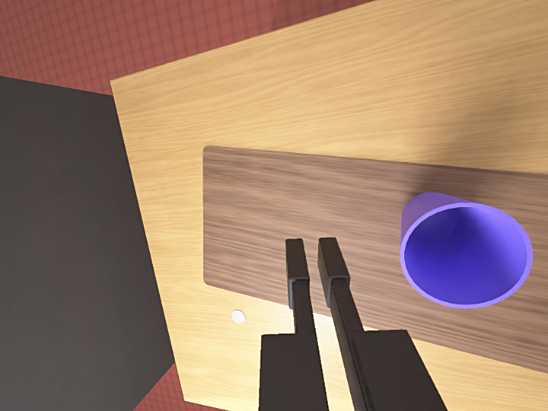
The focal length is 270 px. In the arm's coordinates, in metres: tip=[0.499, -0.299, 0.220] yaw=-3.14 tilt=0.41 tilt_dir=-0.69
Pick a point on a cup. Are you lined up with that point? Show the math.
Cup: at (462, 251)
Going straight down, the gripper lands at: (344, 186)
Offset right in the image ≈ 0.115 m
Offset up in the image ≈ -0.054 m
Image right, in the arm's axes = (cos(yaw), sin(yaw)) = (cos(-3.14), sin(-3.14)) = (-1.000, -0.002)
Image up, in the arm's axes = (-sin(yaw), cos(yaw)) = (0.002, -1.000)
Move = offset right × image right + offset up × image up = 0.115 × (-1.000, -0.002) + (-0.054) × (0.002, -1.000) = (-0.115, 0.054) m
Target = tip + move = (0.499, -0.299) + (-0.115, 0.054) = (0.384, -0.245) m
Length of the move = √((-0.115)² + 0.054²) = 0.127 m
Lined up (within 0.02 m)? 0.127 ≥ 0.02, so no
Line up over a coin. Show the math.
Coin: at (238, 316)
Going straight down, the gripper lands at: (344, 186)
Offset right in the image ≈ -0.154 m
Offset up in the image ≈ -0.204 m
Image right, in the arm's axes = (cos(yaw), sin(yaw)) = (cos(-3.14), sin(-3.14)) = (-1.000, -0.002)
Image up, in the arm's axes = (-sin(yaw), cos(yaw)) = (0.002, -1.000)
Move = offset right × image right + offset up × image up = -0.154 × (-1.000, -0.002) + (-0.204) × (0.002, -1.000) = (0.154, 0.204) m
Target = tip + move = (0.499, -0.299) + (0.154, 0.204) = (0.653, -0.095) m
Length of the move = √(0.154² + 0.204²) = 0.256 m
Already lined up (within 0.02 m)? 0.256 ≥ 0.02, so no
